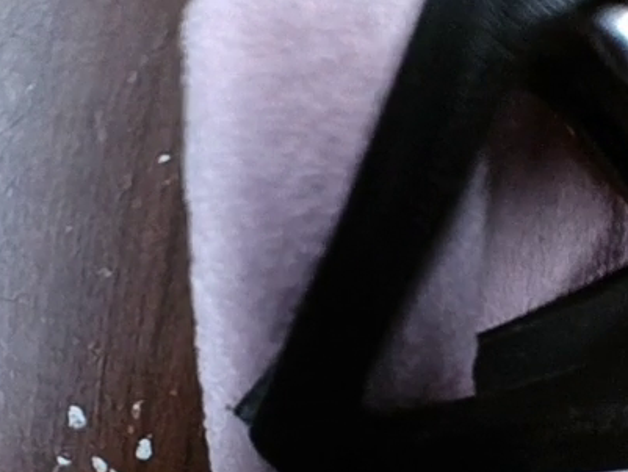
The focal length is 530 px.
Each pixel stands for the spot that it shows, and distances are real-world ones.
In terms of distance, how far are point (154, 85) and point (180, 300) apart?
36 mm

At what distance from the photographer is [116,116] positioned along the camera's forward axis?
8.2 centimetres

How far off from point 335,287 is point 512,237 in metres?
0.05

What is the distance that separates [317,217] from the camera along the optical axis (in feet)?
0.21

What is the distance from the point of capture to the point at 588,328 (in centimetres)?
7.0

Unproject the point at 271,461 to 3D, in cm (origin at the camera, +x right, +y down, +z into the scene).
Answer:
(-0.5, 2.9, 6.4)

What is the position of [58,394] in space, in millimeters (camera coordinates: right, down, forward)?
(-44, 27, 81)

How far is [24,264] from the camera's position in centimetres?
7.8

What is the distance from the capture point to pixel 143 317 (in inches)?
3.34

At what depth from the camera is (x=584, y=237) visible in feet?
0.29

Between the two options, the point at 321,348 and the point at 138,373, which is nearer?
the point at 321,348

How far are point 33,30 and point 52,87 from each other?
0.036 feet

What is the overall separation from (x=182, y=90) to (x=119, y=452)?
2.50 inches

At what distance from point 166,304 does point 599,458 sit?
6.8 centimetres

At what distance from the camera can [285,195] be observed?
2.60 inches

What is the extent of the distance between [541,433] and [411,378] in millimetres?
21

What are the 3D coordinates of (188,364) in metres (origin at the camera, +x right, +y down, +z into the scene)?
(-0.021, 0.022, 0.087)

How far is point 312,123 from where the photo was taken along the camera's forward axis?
0.07m

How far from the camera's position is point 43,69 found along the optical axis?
7.7 cm

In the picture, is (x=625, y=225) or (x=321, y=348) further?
(x=625, y=225)
